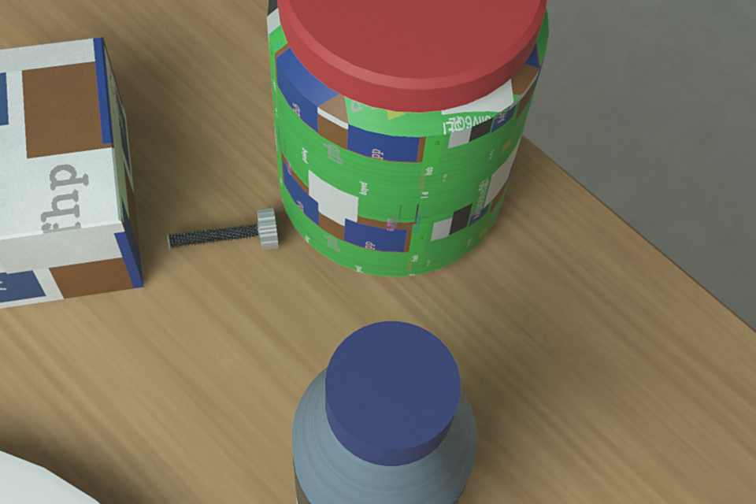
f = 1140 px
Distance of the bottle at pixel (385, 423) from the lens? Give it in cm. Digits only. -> 24.7
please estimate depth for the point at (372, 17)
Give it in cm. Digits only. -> 30.4
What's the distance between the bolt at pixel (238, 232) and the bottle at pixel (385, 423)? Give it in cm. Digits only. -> 16.2
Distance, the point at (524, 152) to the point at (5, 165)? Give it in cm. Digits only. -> 18.5
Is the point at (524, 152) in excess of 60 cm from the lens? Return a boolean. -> false
